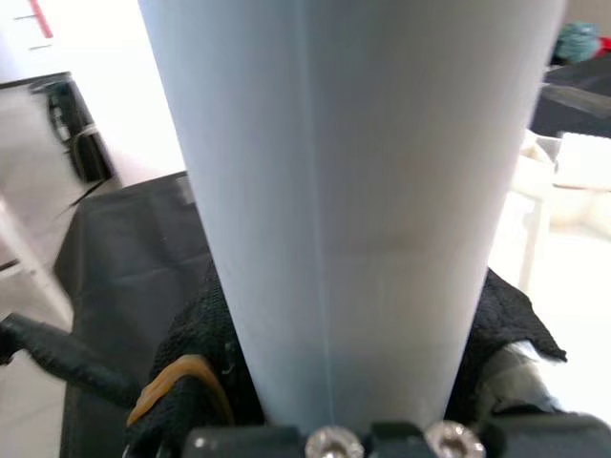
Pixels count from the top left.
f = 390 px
**Question:** Going by depth from the camera, is the spot at (x=415, y=85) the nearer one relative to the spot at (x=546, y=353)?
**Answer:** yes

**Question:** How far does the spot at (x=415, y=85) sit from the spot at (x=546, y=353) in cm? Number only.
**Answer:** 5

**Question:** Guess how far the spot at (x=251, y=253) is from the lens. Answer in cm. Number only.
**Answer:** 6

**Question:** I'm checking: the spot at (x=426, y=162) further than 2.4 cm from the camera?
**Answer:** yes

**Question:** depth of the spot at (x=352, y=338)
Answer in cm. Number only.
**Answer:** 6

**Question:** The spot at (x=341, y=405) — depth in cm? Number only.
**Answer:** 6

**Question:** the depth at the spot at (x=400, y=189) in cm? Number only.
**Answer:** 5

